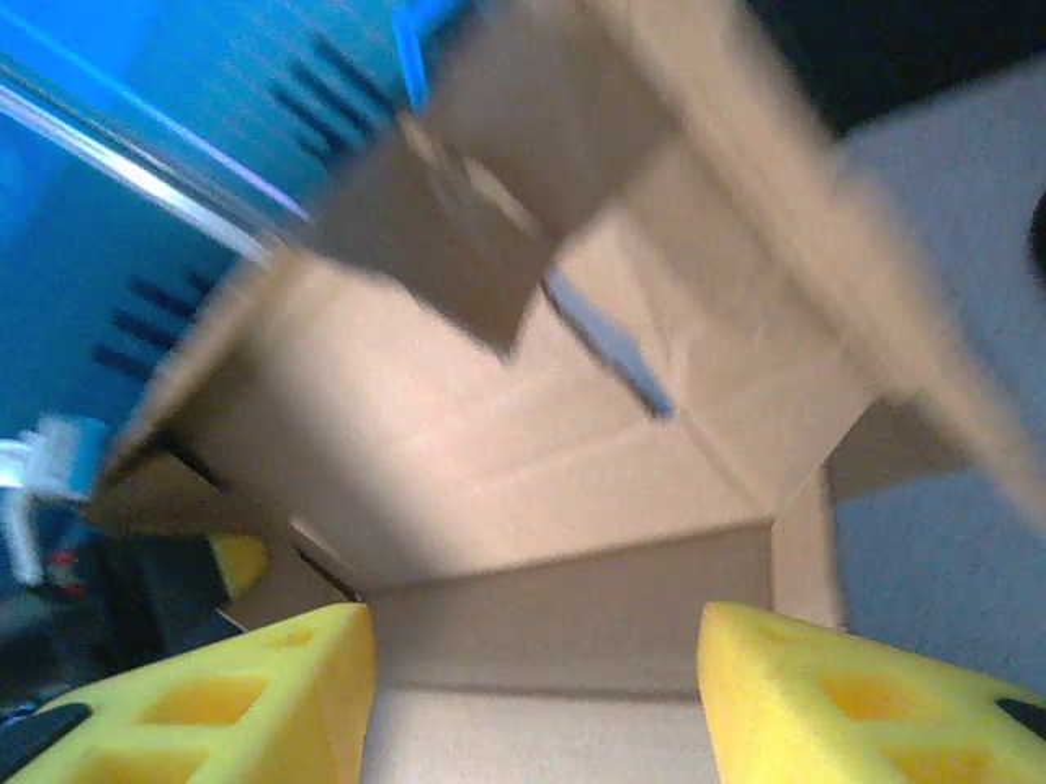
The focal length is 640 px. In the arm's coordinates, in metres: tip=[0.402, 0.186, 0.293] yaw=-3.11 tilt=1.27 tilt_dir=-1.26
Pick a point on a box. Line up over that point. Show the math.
Box: pixel (572, 458)
Going straight down, the gripper lands: below the picture
Error right in the picture ≈ -0.041 m
Error up in the picture ≈ 0.084 m
Picture right, in the arm's axes = (cos(yaw), sin(yaw)) = (cos(-3.11), sin(-3.11)) = (-1.000, -0.032)
Picture up, in the arm's axes = (-sin(yaw), cos(yaw)) = (0.032, -1.000)
Move = error right * picture right + error up * picture up = -0.041 * (-1.000, -0.032) + 0.084 * (0.032, -1.000) = (0.044, -0.083) m
Goal = tip + move = (0.402, 0.186) + (0.044, -0.083) = (0.446, 0.103) m
Distance to move = sqrt(0.044^2 + (-0.083)^2) = 0.094 m
Already lined up (within 0.02 m)? 0.094 >= 0.02, so no
